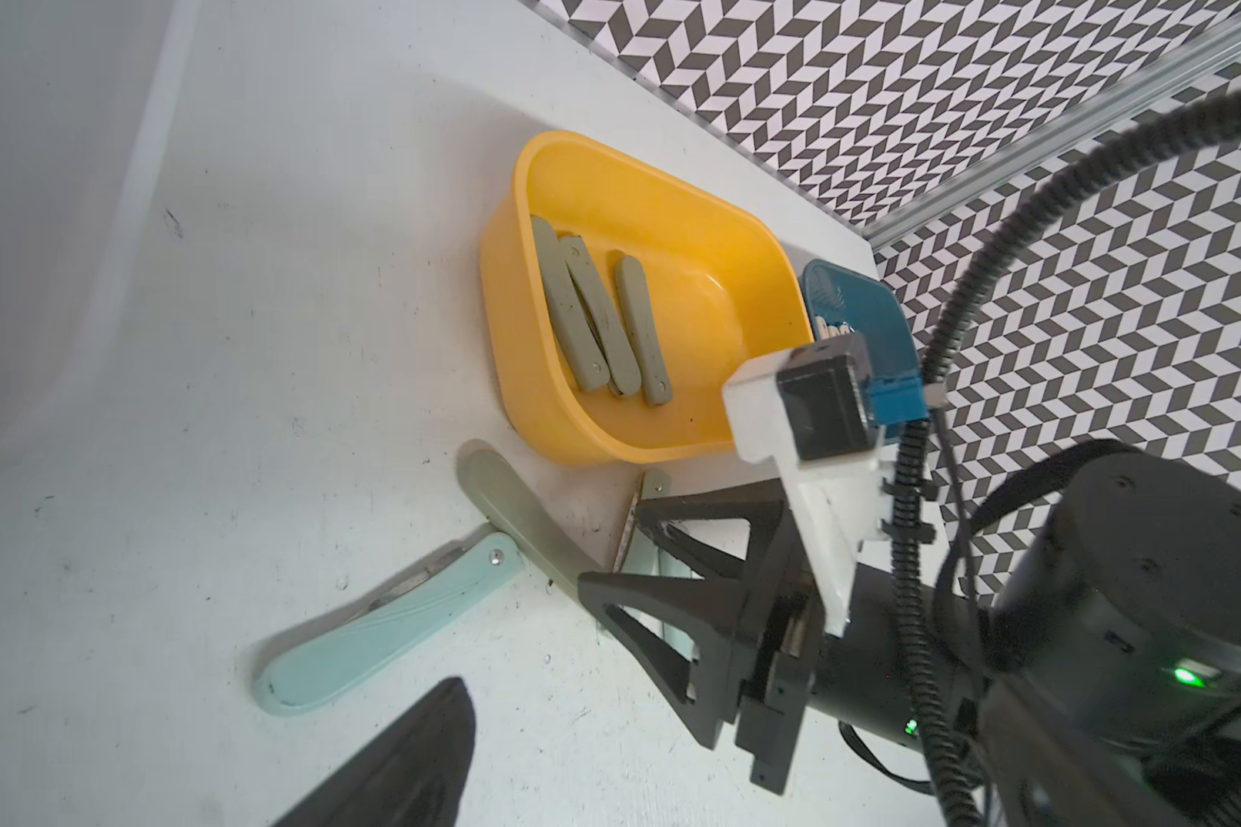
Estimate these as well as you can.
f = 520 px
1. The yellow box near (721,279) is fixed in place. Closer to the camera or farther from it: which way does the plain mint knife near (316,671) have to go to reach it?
Farther
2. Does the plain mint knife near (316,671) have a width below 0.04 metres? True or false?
True
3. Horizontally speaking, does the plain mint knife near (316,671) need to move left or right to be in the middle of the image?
Right
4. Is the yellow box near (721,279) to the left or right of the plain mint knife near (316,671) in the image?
Right
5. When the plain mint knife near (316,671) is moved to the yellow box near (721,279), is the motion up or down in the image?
Up
